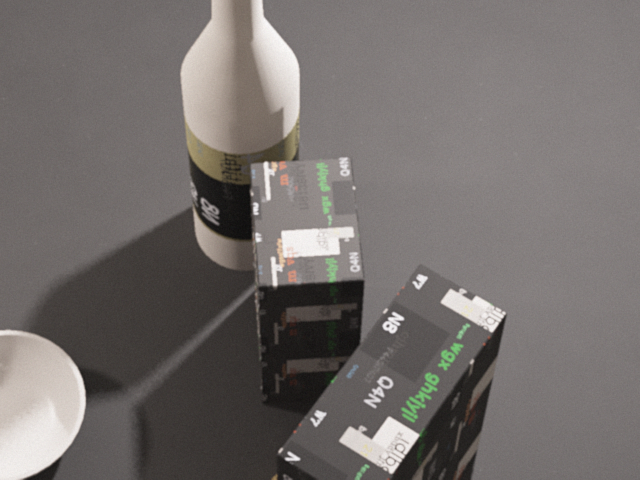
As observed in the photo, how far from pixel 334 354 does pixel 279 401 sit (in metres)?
0.074

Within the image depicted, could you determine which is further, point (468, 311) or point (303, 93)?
point (303, 93)

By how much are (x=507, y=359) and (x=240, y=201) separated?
0.221 m

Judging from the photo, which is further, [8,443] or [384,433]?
[8,443]

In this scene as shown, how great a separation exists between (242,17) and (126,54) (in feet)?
1.081

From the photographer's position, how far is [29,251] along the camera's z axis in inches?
49.13

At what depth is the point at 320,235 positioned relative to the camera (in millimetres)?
1066

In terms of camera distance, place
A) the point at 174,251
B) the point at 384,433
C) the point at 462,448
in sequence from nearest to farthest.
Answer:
the point at 384,433
the point at 462,448
the point at 174,251

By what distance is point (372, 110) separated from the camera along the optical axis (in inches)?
51.89

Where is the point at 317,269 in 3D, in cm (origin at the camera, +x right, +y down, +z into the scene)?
(-0.2, 1.8, 105.3)

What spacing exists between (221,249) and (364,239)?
10.9 cm

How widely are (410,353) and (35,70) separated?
494 mm

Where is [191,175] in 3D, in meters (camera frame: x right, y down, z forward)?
(-0.089, -0.045, 1.181)

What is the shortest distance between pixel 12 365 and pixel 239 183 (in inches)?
8.15

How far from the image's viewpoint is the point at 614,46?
1.354 metres

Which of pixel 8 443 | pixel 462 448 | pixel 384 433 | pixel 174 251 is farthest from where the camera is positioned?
pixel 174 251

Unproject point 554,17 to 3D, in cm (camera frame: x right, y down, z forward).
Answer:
(18.8, -17.8, 136.8)

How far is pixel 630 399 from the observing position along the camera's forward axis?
119.1 centimetres

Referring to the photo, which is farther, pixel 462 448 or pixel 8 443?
pixel 8 443

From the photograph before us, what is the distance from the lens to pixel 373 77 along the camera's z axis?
4.379 ft

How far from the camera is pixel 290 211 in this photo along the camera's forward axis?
3.526ft

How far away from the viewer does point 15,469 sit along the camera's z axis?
114.8 cm

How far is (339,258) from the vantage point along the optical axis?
1057mm
